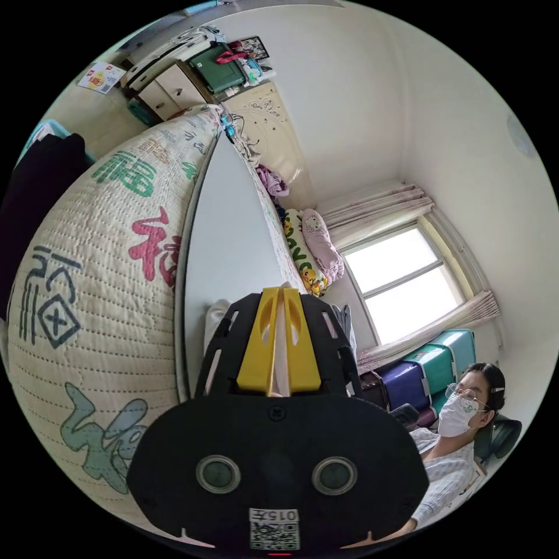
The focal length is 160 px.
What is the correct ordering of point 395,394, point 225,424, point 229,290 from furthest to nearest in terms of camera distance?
point 395,394
point 229,290
point 225,424

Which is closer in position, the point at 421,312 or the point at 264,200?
the point at 264,200

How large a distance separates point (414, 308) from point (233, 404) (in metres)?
2.566

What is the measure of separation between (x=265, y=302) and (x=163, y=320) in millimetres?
119

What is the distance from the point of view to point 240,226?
45.2 cm

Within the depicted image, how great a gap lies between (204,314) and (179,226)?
0.470 ft

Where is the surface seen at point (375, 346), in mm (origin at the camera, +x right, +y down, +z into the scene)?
(1147, 733, 1707)

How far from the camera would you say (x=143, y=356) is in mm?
104

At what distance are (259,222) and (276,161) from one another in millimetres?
1639

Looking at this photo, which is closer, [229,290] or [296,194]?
[229,290]

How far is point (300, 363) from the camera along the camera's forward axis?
6.9 cm

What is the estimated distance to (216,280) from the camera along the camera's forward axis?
24.4 centimetres

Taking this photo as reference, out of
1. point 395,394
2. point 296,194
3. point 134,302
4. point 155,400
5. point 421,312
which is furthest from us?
point 296,194

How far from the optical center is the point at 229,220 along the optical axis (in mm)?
385

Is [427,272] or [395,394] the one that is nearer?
[395,394]

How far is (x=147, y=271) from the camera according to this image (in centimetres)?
14.1

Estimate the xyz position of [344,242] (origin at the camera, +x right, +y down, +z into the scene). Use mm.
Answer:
(917, -620, 2219)

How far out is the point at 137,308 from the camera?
4.59 inches

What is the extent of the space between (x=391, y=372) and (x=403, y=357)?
12.00 inches

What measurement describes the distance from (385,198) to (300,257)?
196.6 centimetres

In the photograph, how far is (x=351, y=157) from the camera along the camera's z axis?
1923 millimetres

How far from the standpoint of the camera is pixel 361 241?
7.872 ft

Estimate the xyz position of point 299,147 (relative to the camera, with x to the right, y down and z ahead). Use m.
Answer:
(0.242, -1.792, 1.676)
